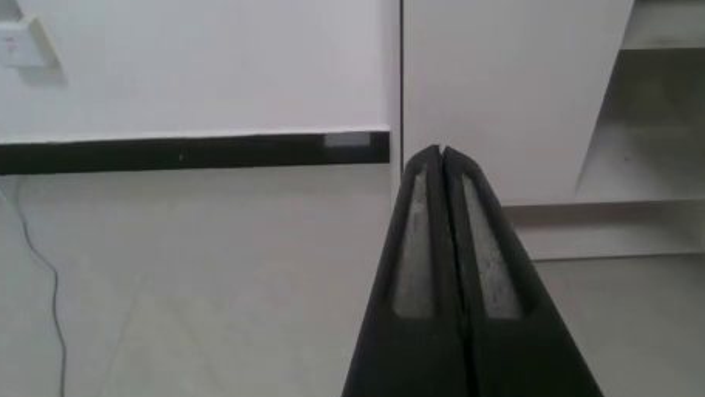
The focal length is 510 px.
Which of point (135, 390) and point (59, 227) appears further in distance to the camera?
point (59, 227)

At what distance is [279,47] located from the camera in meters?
0.877

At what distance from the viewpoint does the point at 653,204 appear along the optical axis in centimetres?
88.1

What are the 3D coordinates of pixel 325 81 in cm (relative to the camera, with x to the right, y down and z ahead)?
(-5.0, -21.4, 91.9)

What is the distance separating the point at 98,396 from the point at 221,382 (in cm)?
17.1

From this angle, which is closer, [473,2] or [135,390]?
[473,2]

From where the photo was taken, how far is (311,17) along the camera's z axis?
84.0 centimetres

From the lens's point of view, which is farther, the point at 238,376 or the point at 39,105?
the point at 39,105

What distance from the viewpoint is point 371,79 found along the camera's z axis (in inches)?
36.04

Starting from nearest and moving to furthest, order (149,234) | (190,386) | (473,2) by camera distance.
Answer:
(473,2)
(190,386)
(149,234)

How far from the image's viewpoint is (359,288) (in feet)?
2.715

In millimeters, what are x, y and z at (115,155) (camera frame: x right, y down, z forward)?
(-461, -85, 1014)

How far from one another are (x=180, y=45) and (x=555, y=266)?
75.3cm

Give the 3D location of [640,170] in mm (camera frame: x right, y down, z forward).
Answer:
(466, -45, 771)

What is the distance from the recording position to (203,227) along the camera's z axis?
938 mm

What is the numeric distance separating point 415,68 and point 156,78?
538mm

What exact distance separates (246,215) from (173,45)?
321 mm

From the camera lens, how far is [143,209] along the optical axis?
0.972 metres

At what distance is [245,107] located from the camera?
0.958m

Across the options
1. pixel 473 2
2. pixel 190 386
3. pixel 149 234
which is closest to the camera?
pixel 473 2

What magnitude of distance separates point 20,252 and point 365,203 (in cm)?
60.7

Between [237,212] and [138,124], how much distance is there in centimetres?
25.4

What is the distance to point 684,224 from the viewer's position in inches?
34.09
